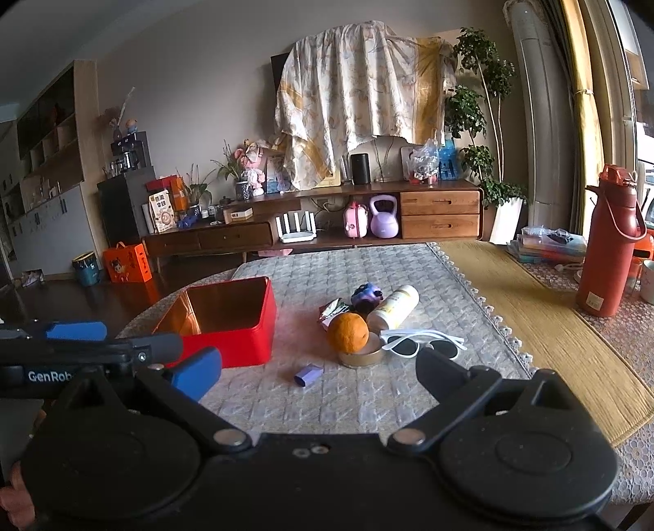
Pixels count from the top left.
Estimate depth: the spot at pixel [354, 18]. I need it in m. Answer: 1.53
Estimate depth: the spot at pixel [278, 171]. I need it in m. Answer: 2.10
Estimate depth: the spot at pixel [357, 170]. I need it in m. Answer: 1.95
Estimate depth: the spot at pixel [245, 320]. I need it in m. Answer: 0.56
Estimate depth: the spot at pixel [323, 284]. I need it in m. Answer: 0.65
Estimate depth: the spot at pixel [289, 155]. I need it in m. Answer: 1.93
The spot at pixel [354, 18] to the spot at pixel [323, 284], how far, in m? Answer: 2.03
